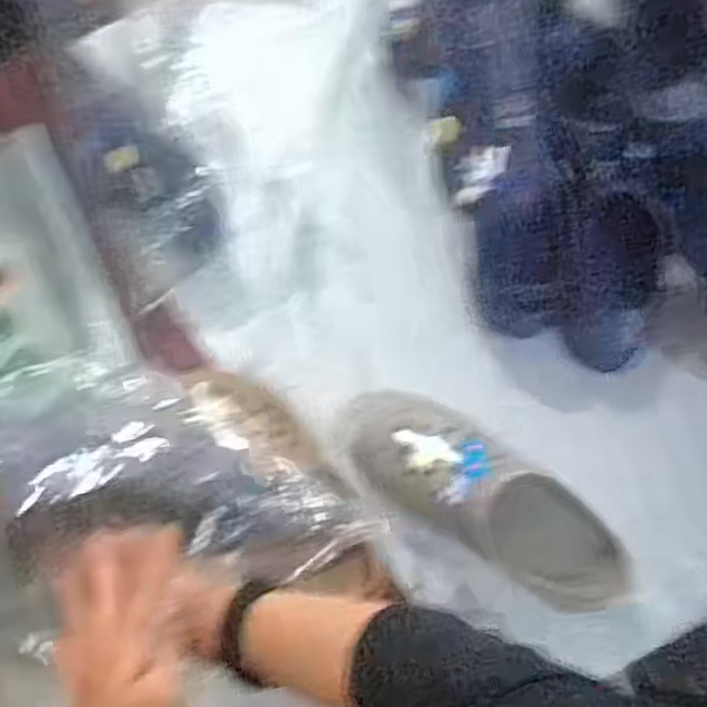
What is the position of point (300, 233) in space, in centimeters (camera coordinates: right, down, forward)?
(-5.4, -12.3, 89.1)

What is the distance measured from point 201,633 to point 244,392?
31.5 centimetres

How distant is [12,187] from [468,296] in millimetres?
482

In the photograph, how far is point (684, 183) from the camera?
837 mm

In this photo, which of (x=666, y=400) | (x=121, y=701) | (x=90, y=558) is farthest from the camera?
(x=666, y=400)

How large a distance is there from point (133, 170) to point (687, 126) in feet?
1.82

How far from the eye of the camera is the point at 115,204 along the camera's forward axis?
0.85 meters

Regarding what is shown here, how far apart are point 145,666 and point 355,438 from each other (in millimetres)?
385

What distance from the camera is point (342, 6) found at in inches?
41.59

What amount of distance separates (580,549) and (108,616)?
16.75 inches

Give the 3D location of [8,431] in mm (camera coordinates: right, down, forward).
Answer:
(-249, 60, 591)

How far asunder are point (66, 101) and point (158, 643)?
658 millimetres

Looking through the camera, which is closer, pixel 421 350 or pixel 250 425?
pixel 250 425

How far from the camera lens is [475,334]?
2.817 feet

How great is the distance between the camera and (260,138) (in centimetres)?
93.3

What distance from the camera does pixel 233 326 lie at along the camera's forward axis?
0.87 metres

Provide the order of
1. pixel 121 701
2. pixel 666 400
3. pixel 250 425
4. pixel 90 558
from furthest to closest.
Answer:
pixel 666 400 > pixel 250 425 > pixel 90 558 > pixel 121 701

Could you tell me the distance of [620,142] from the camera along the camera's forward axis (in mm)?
854

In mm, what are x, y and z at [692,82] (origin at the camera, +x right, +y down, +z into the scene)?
(344, -267, 839)

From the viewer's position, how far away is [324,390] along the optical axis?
2.807 feet

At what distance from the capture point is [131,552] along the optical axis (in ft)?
1.62

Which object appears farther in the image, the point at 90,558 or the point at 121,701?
the point at 90,558

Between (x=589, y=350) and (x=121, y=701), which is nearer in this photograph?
(x=121, y=701)
